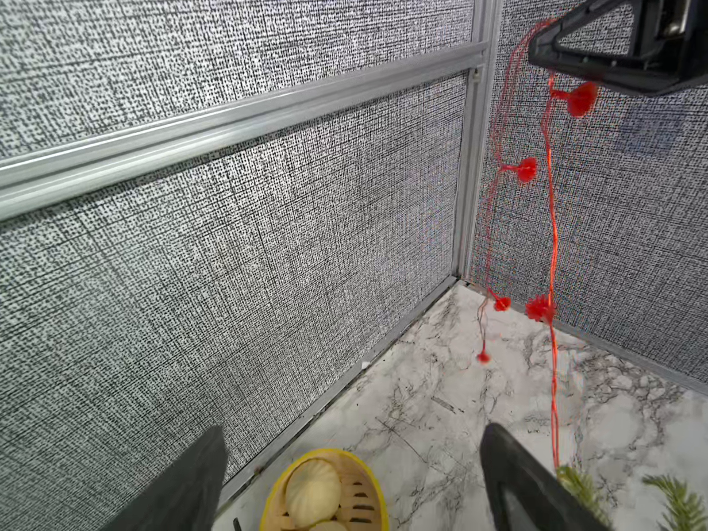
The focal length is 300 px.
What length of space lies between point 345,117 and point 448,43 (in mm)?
248

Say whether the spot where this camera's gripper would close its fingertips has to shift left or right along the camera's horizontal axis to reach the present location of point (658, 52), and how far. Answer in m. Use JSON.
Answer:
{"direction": "right", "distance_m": 0.164}

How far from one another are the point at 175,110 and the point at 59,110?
0.271ft

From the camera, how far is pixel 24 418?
0.897 feet

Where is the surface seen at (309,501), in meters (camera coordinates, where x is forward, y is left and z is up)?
(0.379, 0.058, -0.288)

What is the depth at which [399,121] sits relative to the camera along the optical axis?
49.3 cm

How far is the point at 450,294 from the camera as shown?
719mm

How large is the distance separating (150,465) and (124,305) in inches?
8.83

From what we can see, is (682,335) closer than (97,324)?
No

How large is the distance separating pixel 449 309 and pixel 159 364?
0.567m

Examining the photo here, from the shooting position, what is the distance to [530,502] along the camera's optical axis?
64mm

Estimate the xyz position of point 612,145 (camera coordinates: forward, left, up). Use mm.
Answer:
(493, -417, 182)

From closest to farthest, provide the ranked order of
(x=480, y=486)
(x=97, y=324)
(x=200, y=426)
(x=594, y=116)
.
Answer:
(x=480, y=486), (x=97, y=324), (x=200, y=426), (x=594, y=116)

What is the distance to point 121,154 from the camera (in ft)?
0.811

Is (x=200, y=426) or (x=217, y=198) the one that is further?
(x=200, y=426)

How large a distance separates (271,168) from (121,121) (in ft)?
0.493

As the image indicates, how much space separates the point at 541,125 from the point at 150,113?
0.601 metres

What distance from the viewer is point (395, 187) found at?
21.35 inches

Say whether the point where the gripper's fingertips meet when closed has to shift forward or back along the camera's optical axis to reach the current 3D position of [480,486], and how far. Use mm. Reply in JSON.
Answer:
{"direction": "back", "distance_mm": 20}

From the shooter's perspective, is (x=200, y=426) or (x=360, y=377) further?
(x=360, y=377)

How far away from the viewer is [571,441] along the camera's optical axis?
0.459m

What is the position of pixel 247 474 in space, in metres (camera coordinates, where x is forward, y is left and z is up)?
(0.480, 0.177, -0.323)

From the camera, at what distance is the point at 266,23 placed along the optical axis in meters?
0.307

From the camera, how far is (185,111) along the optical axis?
28.4 centimetres

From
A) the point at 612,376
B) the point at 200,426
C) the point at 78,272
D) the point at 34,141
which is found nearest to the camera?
the point at 34,141

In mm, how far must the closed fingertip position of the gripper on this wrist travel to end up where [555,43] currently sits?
239

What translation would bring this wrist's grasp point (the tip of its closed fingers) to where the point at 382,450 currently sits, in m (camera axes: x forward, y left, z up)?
(0.378, -0.048, -0.225)
